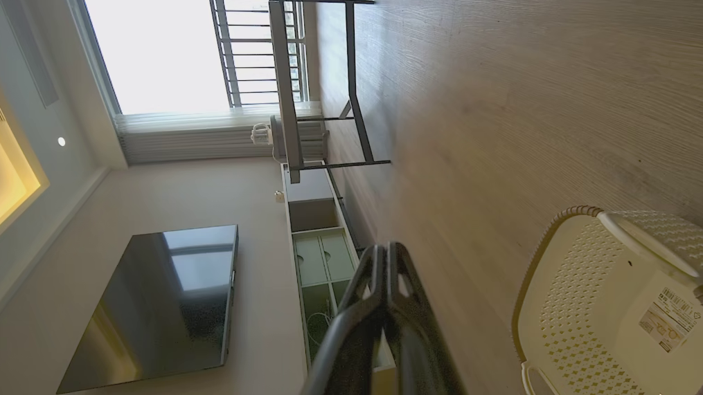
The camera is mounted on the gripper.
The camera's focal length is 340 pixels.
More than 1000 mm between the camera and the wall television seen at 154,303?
Yes
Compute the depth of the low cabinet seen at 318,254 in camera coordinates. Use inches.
Roughly 77.5 in.
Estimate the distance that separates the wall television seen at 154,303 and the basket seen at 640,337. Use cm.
Roughly 210.0 cm in a straight line.
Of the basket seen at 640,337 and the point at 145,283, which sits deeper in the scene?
I think the point at 145,283.
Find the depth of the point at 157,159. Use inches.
Depth: 141.0 in.
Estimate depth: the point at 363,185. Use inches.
87.0 in from the camera.
